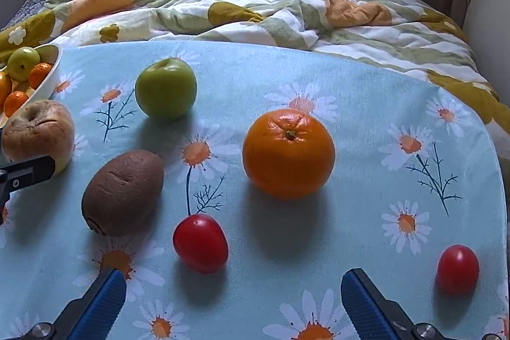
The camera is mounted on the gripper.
- Would a gripper nudging the green apple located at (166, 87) straight to the image's vertical midline push it left or right?
- right
- Sharing only one half of the picture, left or right, which half would mostly show the green apple?
- left
